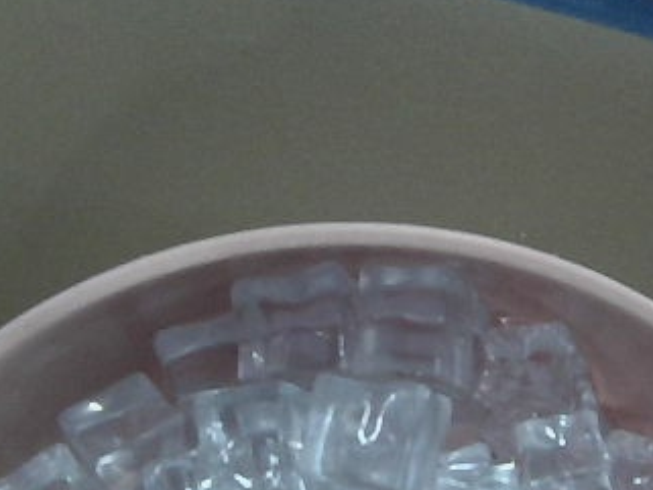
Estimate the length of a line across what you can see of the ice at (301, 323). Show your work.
Physical span ≈ 2.1 cm
Endpoints: (245, 329), (344, 320)
Span in pixels = √((344 − 245)² + (329 − 320)²) = 99 px
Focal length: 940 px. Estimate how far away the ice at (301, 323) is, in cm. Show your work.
Distance = focal length × physical span / span in pixels = 940 × 2.1 / 99 = 19.9 cm
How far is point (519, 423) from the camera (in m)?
0.203
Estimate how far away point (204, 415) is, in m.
0.195
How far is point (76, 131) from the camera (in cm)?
24.4
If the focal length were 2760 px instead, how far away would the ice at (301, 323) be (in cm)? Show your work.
Distance = focal length × physical span / span in pixels = 2760 × 2.1 / 99 = 58.5 cm
